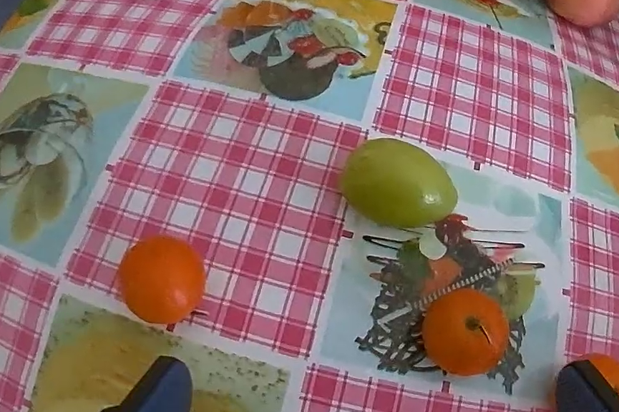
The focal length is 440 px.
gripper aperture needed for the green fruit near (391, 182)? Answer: 1.5 inches
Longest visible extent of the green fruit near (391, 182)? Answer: 2.1 inches
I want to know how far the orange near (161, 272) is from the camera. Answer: 6.0 inches
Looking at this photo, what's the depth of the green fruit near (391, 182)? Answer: 7.3 inches
